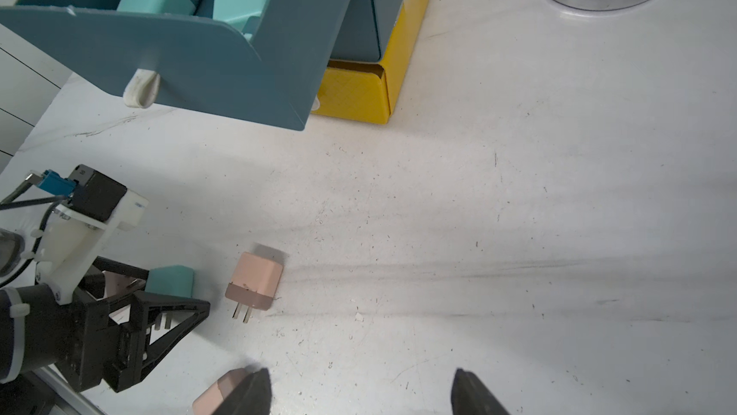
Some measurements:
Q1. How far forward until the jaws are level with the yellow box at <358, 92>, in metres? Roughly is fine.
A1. 0.26

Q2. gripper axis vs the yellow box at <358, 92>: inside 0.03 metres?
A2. no

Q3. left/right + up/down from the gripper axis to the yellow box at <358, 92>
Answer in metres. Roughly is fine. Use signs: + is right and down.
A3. [-0.01, -0.07]

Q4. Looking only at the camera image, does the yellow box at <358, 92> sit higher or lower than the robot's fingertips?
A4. higher

